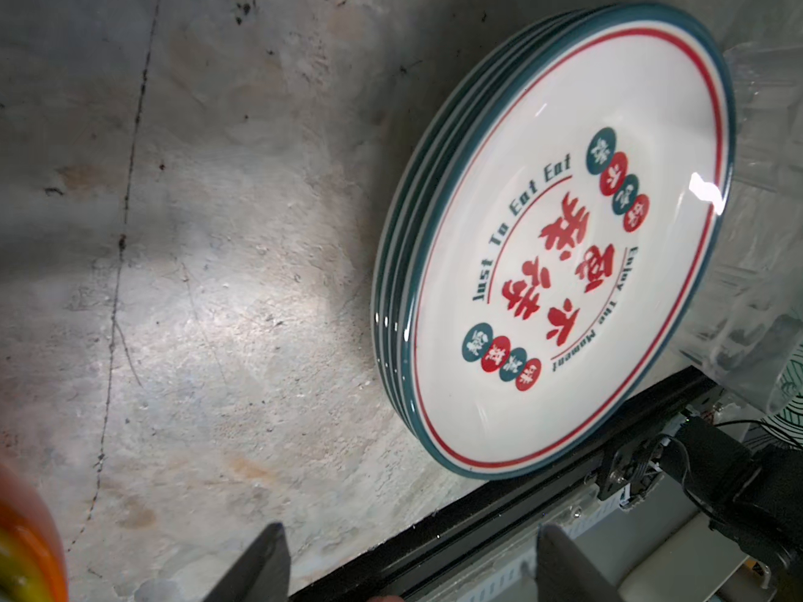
Tell me whether the white plate located at [622, 96] sits left of the fingers.
1) No
2) Yes
1)
What depth does the camera see the white plate located at [622, 96] at?
1) 169 millimetres
2) 80 millimetres
1)
Check the wrist cam and decide if the hand goes up or down to aim at the white plate located at [622, 96].
1) up
2) down
1)
